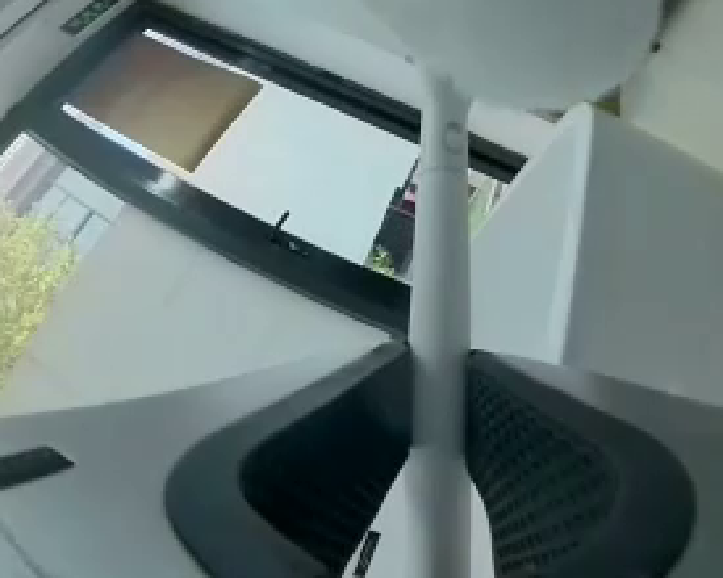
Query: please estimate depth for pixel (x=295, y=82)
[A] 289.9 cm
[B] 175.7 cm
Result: B
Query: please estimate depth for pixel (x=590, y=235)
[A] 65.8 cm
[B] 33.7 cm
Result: B
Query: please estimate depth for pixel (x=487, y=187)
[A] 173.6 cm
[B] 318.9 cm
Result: A
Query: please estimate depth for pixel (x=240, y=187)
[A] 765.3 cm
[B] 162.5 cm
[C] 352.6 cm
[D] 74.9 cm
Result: B
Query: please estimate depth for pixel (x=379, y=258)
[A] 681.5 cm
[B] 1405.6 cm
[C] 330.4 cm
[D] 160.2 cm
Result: D
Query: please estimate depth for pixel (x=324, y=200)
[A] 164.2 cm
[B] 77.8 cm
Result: A
